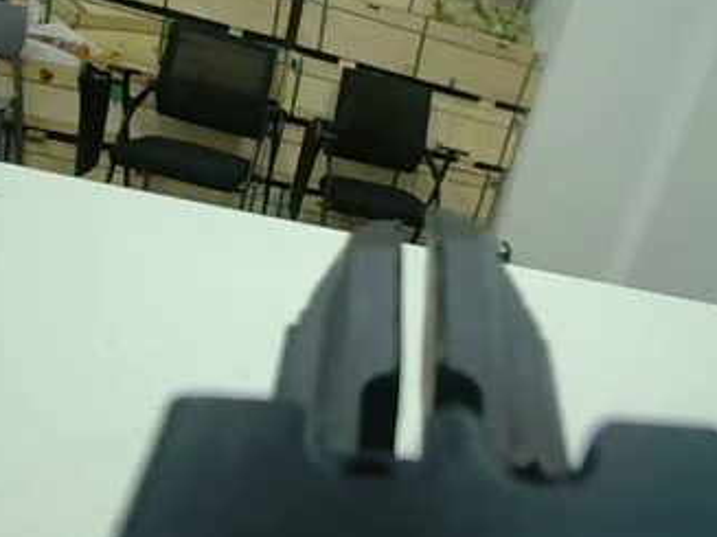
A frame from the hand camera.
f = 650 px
For this image, determine the depth of pixel 283,121. Reply in plain English. The z-distance from the camera to pixel 283,121 is 2.90 meters.
Estimate the distance between the camera and pixel 509,404. Reply in plain English. The z-distance from the camera to pixel 509,404 is 0.07 meters.
Could you work out the distance between pixel 178,529 and pixel 351,266? Reply in plain English. Taking depth into account, pixel 178,529 and pixel 351,266 are 0.05 meters apart.
is pixel 351,266 closer than 0.04 meters to the camera no
Would pixel 336,174 be more than 2.3 meters from the camera in this shot? yes
Between pixel 509,404 and pixel 286,1, what's the distance? Reply in plain English. Taking depth into account, pixel 509,404 and pixel 286,1 are 3.08 meters apart.
From this vantage point, how far off is pixel 286,1? Reply in plain English. Seen from the camera, pixel 286,1 lies at a depth of 2.89 meters.
Estimate how far from the lens pixel 503,29 is. Reply in plain English. Pixel 503,29 has a depth from the camera of 2.84 meters.
